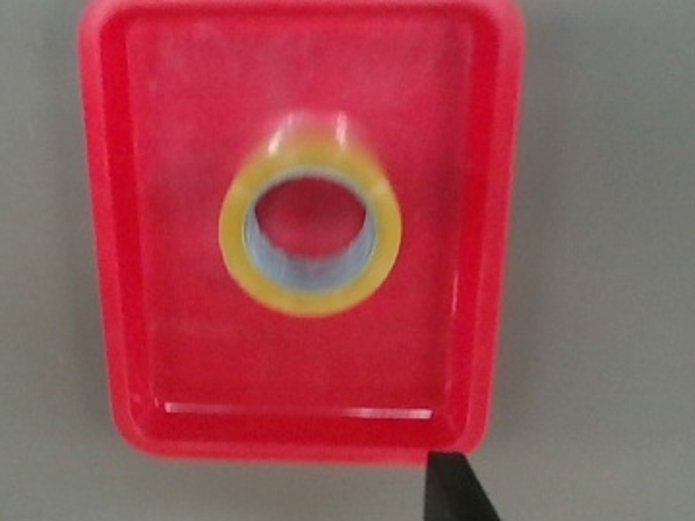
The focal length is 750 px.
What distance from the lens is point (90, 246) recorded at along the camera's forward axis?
51.2cm

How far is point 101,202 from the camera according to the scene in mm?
468

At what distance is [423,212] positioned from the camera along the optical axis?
510 millimetres

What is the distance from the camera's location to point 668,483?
60.3 cm

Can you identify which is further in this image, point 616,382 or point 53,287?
point 616,382

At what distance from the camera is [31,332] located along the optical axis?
0.54 metres

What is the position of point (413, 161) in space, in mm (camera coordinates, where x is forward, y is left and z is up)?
(496, -42, 65)

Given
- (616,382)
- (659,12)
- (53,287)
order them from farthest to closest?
(616,382), (53,287), (659,12)

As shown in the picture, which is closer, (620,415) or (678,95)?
(678,95)

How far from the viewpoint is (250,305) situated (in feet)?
1.75

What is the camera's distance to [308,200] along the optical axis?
0.50m

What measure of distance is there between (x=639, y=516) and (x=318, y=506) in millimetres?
245

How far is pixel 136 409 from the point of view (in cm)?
53.8

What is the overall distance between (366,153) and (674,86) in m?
0.20

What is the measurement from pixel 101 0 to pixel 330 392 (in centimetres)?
31.6

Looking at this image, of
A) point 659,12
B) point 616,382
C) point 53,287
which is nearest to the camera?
point 659,12

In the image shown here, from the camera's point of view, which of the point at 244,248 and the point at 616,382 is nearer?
the point at 244,248

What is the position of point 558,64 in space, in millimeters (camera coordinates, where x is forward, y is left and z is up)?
(474, -130, 122)

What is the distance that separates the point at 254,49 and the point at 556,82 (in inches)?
7.50

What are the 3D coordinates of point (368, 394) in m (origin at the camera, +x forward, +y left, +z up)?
(0.565, -0.014, -0.097)

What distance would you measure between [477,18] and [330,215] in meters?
0.16

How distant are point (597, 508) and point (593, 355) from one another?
5.27 inches

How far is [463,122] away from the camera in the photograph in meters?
0.49
